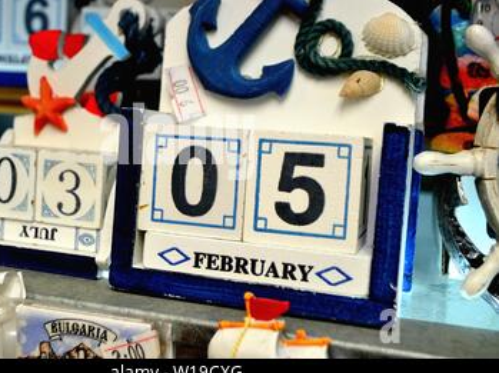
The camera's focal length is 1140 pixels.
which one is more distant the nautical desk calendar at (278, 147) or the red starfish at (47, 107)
the red starfish
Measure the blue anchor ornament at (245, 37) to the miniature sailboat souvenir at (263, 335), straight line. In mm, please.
119 mm
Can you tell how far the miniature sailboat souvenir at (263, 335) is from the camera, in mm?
391 mm
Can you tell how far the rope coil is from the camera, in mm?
428 mm
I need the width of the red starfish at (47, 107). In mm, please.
24 mm
